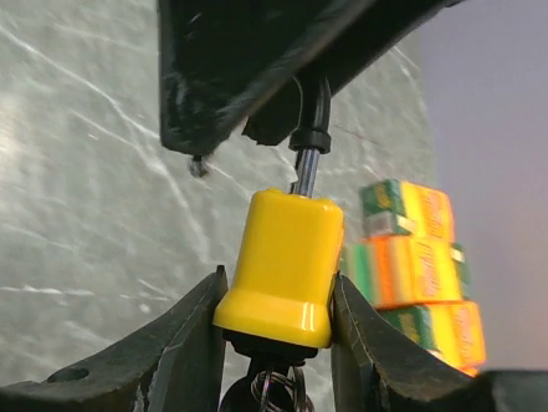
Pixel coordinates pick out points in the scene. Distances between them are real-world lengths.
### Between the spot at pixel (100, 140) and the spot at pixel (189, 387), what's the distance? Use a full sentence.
Between the spot at pixel (100, 140) and the spot at pixel (189, 387), the distance is 341 mm.

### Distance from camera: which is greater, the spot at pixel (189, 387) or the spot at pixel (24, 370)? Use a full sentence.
Measured from the camera, the farther of the spot at pixel (189, 387) and the spot at pixel (24, 370) is the spot at pixel (24, 370).

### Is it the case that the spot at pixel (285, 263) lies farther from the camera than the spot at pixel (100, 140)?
No

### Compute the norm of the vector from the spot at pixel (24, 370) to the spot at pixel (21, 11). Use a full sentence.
Taking depth into account, the spot at pixel (24, 370) and the spot at pixel (21, 11) are 267 mm apart.

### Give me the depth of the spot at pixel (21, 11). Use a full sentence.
The camera is separated from the spot at pixel (21, 11) by 389 mm.

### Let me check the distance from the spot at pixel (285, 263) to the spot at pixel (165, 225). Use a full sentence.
The direct distance between the spot at pixel (285, 263) and the spot at pixel (165, 225) works out to 319 mm.

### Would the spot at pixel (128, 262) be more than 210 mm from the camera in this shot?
Yes

